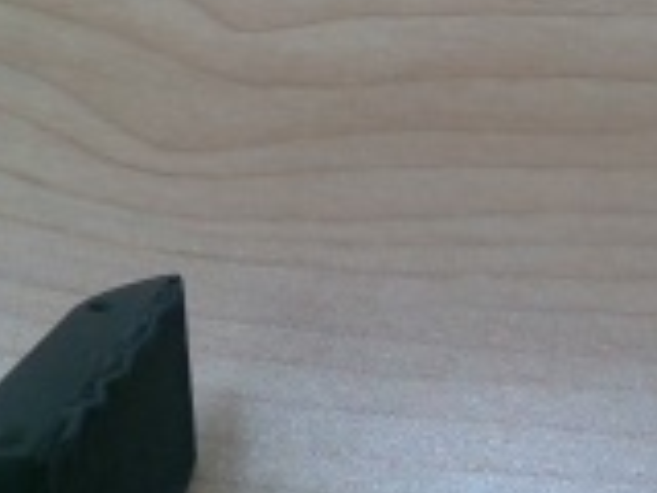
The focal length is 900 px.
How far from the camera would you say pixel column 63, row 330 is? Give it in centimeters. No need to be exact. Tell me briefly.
From the lens, pixel column 63, row 330 is about 8 centimeters away.
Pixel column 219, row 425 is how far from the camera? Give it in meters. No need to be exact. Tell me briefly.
The range from the camera to pixel column 219, row 425 is 0.11 meters.
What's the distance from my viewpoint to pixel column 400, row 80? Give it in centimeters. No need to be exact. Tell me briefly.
From where the picture was taken, pixel column 400, row 80 is about 14 centimeters away.
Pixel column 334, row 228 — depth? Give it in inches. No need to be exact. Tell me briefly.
The depth of pixel column 334, row 228 is 5 inches.
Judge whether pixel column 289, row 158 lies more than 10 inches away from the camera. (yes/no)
No.
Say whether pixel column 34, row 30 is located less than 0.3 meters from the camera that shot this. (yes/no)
Yes.
